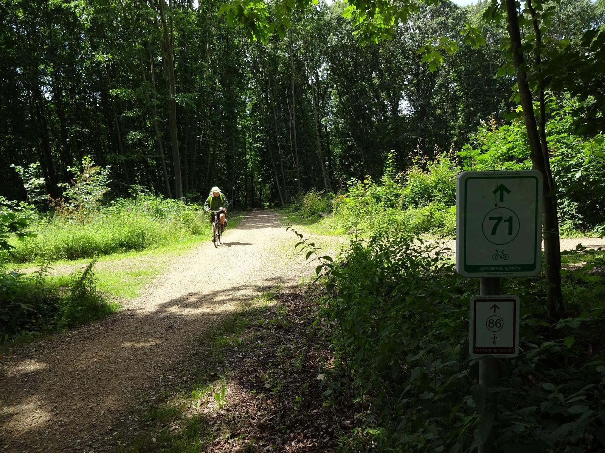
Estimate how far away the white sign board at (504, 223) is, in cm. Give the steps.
Edge pixels: (499, 170), (499, 277)
Actual span ~ 35.4 cm
Span in the image = 277 - 170 = 107 px
Focal length ~ 370 px
Distance from the camera = focal length * actual span / span in the image = 370 * 35.4 / 107 = 122.4 cm
